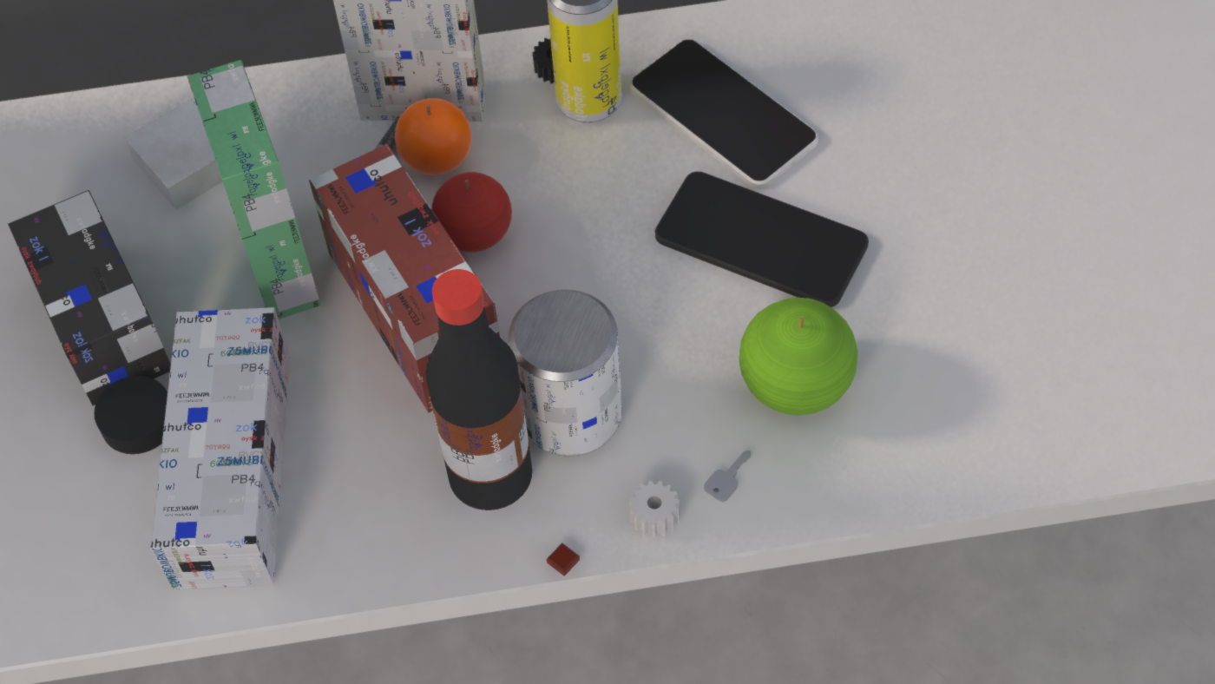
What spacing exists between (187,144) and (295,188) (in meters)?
0.090

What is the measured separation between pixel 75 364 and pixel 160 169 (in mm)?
199

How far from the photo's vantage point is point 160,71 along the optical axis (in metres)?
1.849

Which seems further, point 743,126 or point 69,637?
point 743,126

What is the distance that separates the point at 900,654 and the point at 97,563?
96.7 centimetres

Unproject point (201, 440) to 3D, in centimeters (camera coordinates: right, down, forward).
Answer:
(-27.7, 6.7, 127.4)

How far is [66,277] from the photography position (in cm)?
134.3

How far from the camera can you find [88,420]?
1.362 m

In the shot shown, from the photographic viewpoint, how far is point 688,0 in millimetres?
1880

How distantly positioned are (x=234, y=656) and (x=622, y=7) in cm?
80.2

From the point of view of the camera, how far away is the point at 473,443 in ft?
4.036

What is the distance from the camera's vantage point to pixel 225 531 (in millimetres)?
1236

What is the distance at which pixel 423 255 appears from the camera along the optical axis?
1.315 metres

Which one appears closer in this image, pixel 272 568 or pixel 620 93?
pixel 272 568

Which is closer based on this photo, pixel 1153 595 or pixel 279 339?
pixel 279 339

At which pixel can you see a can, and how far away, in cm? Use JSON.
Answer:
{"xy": [568, 371], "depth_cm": 124.0}

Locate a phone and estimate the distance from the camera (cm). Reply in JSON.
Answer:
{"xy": [762, 238], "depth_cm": 141.9}

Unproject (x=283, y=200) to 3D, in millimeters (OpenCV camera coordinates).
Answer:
(-225, -98, 1296)

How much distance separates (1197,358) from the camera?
135.7 cm
